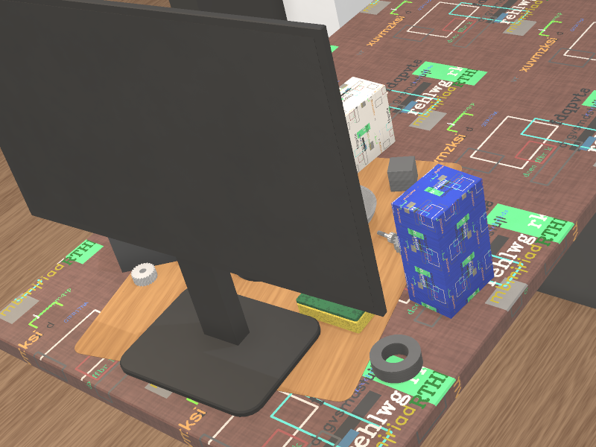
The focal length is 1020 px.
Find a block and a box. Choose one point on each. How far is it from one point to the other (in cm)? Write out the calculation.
Block: at (401, 173), depth ≈ 143.5 cm
Box: at (444, 239), depth ≈ 116.6 cm
Difference in the image plane ≈ 9.2 cm
Depth difference = 143.5 - 116.6 = 26.9 cm
Straight-line distance = sqrt(difference in the image plane^2 + depth difference^2) = sqrt(9.2^2 + 26.9^2) = 28.4 cm
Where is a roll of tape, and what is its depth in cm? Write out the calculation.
Pixel: (400, 368)
Edges: (371, 363), (421, 354)
Size in the image = sqrt((421 - 371)^2 + (363 - 354)^2) = 51 px
Actual size ≈ 5.8 cm
Depth = focal length * actual size / size in the image = 1020 * 5.8 / 51 = 116.0 cm
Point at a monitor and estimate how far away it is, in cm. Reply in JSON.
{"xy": [194, 174], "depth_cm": 106.9}
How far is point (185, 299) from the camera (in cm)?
135.1
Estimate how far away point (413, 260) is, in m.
1.217
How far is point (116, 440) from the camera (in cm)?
235.7
